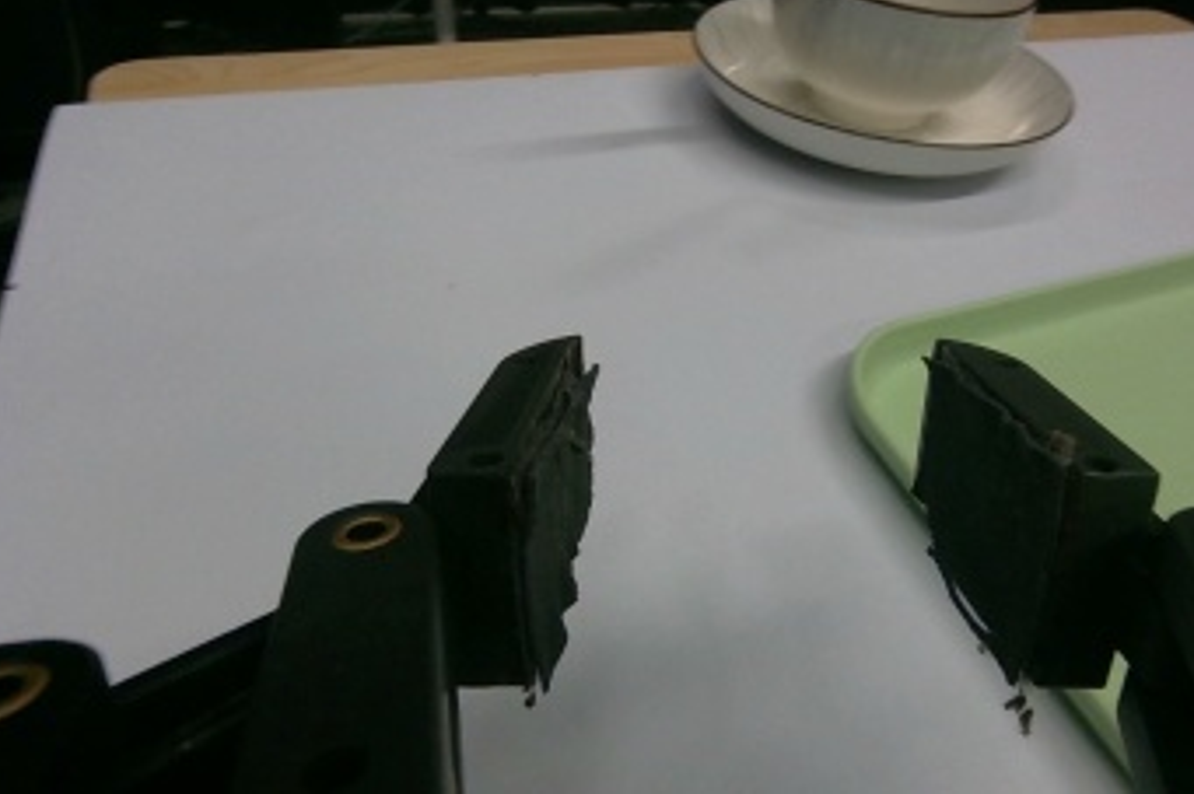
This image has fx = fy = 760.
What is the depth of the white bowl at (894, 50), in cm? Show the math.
Physical size ≈ 10.1 cm
Edges: (779, 41), (1020, 41)
Size in pixels = 1020 - 779 = 241 px
Depth = focal length * physical size / size in pixels = 760 * 10.1 / 241 = 31.9 cm
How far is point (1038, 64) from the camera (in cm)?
38.1
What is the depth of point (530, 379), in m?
0.093
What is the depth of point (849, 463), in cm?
21.7
